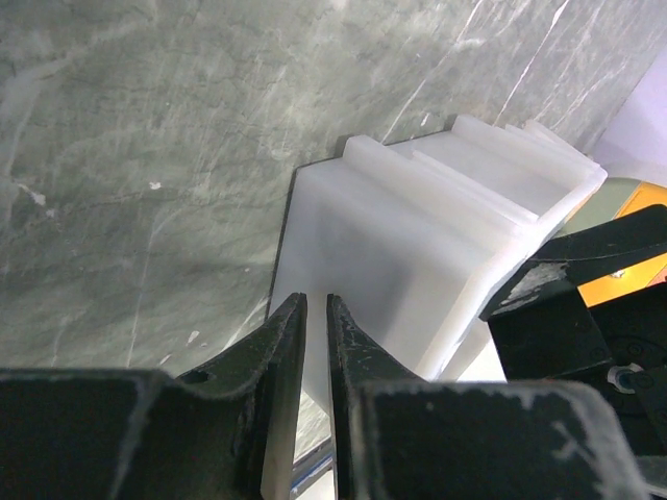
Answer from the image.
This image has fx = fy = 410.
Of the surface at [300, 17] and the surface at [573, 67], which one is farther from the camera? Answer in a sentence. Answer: It's the surface at [573, 67].
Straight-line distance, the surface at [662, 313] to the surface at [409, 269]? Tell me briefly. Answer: roughly 157mm
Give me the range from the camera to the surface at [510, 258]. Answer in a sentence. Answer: It's roughly 117mm from the lens.
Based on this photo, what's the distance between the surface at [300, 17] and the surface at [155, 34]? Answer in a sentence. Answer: The distance is about 42mm.
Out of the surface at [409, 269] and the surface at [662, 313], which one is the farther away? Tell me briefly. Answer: Farther: the surface at [662, 313]
